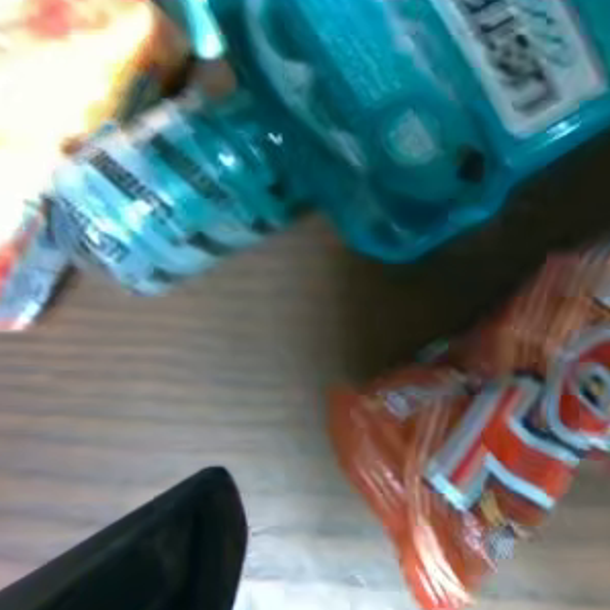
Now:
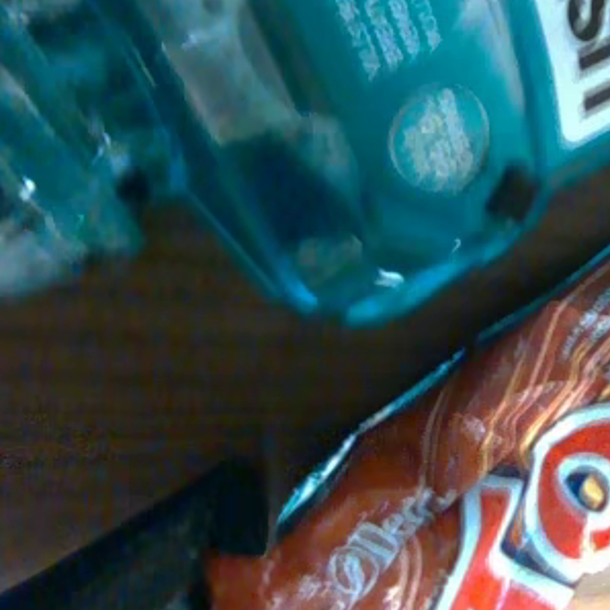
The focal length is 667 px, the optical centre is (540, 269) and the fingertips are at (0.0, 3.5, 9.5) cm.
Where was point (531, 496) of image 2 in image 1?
[549, 392]
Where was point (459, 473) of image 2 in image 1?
[488, 368]
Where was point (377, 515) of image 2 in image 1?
[422, 380]
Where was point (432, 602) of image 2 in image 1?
[454, 436]
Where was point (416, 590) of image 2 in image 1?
[443, 426]
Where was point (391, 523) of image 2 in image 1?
[432, 386]
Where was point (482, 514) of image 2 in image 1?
[502, 394]
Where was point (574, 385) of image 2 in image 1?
[570, 310]
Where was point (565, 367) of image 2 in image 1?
[563, 297]
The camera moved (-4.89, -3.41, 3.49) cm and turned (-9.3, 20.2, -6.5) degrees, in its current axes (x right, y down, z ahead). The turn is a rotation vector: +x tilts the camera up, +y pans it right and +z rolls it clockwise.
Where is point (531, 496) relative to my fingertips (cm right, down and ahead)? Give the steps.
Match in image 1: (549, 392)
Lens distortion: small
With the camera's turn undone = (549, 392) rotated by (9.3, -20.2, 6.5) degrees = (298, 272)
Parallax in x = 298 - 531 = -233 px
Pixels from centre = 298 - 540 = -242 px
Depth = (focal length × move right - pixels from centre × move ahead) / parallax = (667 × (-4.89) - (-242) × 3.49) / (-233) = (-3261.63 - (-844.58)) / (-233) = -2417.05 / (-233) = 10.4 cm
Right of the camera = (x - centre x) × depth / focal length = (531 - 540) × 10.4 / 667 = -0.1 cm
Down from the camera = (y - centre y) × depth / focal length = (496 - 269) × 10.4 / 667 = 3.5 cm
Offset = (right, down, depth) - fingertips = (-0.1, 3.5, 10.4) - (0.0, 3.5, 9.5) = (-0.1, 0.0, 0.9) cm
Between the fingers? maybe
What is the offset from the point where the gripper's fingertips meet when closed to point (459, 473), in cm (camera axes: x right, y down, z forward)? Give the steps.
Match in image 1: (488, 368)
Lens distortion: small
With the camera's turn undone = (488, 368) rotated by (9.3, -20.2, 6.5) degrees = (230, 241)
Parallax in y = 241 - 473 = -232 px
Pixels from centre = 241 - 269 = -28 px
Depth = (focal length × move down - pixels from centre × move ahead) / parallax = (667 × (-3.41) - (-28) × 3.49) / (-232) = (-2274.47 - (-97.72)) / (-232) = -2176.75 / (-232) = 9.4 cm
Right of the camera = (x - centre x) × depth / focal length = (459 - 540) × 9.4 / 667 = -1.1 cm
Down from the camera = (y - centre y) × depth / focal length = (473 - 269) × 9.4 / 667 = 2.9 cm
Offset = (right, down, depth) - fingertips = (-1.1, 2.9, 9.4) - (0.0, 3.5, 9.5) = (-1.1, -0.6, -0.1) cm
Between the fingers? yes
